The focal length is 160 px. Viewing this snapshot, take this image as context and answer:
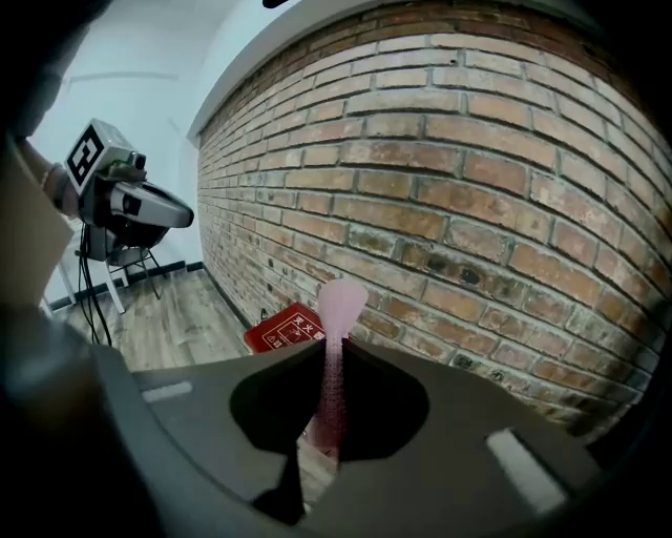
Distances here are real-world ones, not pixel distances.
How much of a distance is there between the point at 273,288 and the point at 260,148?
536mm

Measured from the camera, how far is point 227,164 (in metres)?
0.674

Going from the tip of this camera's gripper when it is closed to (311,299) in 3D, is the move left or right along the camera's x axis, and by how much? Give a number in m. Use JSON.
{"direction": "left", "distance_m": 0.071}

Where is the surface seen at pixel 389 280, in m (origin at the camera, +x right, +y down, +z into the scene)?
(0.108, 0.035, 0.316)

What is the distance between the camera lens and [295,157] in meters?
0.387

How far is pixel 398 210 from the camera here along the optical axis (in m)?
0.275

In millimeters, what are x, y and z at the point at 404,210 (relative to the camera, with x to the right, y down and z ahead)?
(124, -95, 268)

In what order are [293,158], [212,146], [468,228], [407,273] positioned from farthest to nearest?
[212,146] → [293,158] → [407,273] → [468,228]

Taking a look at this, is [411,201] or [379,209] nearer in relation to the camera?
[411,201]

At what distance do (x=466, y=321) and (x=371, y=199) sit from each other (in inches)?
11.80

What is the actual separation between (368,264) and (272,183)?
40.6 cm

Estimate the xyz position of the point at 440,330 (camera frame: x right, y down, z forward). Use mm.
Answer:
(208, 136, 270)

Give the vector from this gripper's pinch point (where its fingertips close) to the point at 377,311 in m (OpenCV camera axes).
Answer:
(0.101, 0.059, 0.242)

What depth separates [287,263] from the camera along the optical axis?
1.665ft

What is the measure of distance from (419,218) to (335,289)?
0.221m

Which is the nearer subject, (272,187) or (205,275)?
(272,187)

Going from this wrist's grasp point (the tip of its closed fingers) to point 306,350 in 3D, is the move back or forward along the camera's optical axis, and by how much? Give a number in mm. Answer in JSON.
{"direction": "back", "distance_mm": 21}

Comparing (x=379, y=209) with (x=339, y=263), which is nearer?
(x=379, y=209)

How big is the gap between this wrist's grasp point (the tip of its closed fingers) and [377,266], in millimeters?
242

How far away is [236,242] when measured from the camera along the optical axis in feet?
2.422

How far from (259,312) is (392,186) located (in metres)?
0.811

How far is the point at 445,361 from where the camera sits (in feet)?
0.889

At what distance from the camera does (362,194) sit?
308 millimetres

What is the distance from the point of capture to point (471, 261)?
0.217 m

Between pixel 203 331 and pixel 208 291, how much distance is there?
0.511m

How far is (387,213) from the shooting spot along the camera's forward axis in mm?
287

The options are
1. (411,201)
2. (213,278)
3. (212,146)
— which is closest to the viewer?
(411,201)
